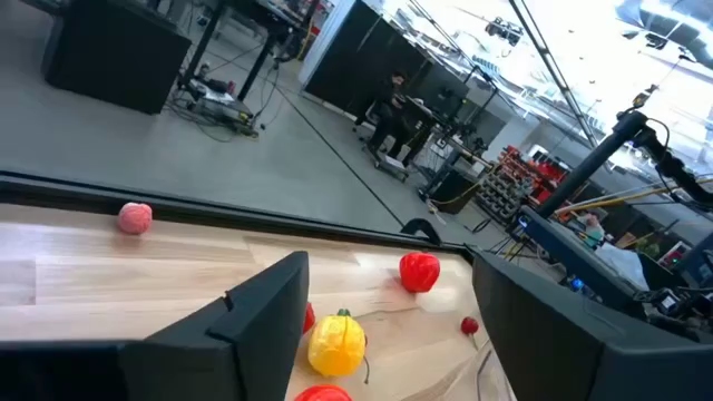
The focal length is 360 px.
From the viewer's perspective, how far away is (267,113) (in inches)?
150.03

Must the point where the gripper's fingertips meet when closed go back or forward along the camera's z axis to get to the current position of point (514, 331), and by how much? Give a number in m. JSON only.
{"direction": "back", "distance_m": 0.027}

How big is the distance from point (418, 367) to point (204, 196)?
1.90 metres

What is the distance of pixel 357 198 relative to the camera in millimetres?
3248

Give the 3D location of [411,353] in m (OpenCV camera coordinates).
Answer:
(0.056, 0.162, 0.390)

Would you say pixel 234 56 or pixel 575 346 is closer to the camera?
pixel 575 346

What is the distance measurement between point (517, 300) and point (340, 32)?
4.56 meters

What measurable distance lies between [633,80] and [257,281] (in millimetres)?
4864

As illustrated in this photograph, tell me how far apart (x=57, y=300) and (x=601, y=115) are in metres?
4.83

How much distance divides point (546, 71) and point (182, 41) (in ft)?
12.53

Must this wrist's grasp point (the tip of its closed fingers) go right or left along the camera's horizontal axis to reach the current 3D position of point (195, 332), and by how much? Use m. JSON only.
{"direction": "left", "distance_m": 0.037}

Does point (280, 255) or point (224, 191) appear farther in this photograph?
point (224, 191)

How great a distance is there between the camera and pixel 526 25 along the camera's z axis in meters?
3.88

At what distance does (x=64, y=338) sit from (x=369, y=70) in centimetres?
444.6

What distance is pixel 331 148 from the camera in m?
4.03

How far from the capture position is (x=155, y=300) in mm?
269

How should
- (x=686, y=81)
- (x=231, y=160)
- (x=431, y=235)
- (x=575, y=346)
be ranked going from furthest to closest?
(x=686, y=81) > (x=231, y=160) > (x=431, y=235) > (x=575, y=346)

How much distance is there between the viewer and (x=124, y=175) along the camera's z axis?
177.1cm

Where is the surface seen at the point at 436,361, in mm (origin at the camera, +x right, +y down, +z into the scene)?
(86, 176, 403)

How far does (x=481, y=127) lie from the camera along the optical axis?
4505 mm

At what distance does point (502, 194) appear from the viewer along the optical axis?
396.2 centimetres

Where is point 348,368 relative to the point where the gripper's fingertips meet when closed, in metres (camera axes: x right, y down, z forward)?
(-0.019, 0.110, 0.175)

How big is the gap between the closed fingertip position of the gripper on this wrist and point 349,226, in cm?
43.2

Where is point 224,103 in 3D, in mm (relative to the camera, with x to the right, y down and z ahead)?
(-1125, -845, 2995)

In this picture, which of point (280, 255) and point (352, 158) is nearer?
point (280, 255)

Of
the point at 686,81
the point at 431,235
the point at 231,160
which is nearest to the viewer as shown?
the point at 431,235

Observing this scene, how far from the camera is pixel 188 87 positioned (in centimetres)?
278.8
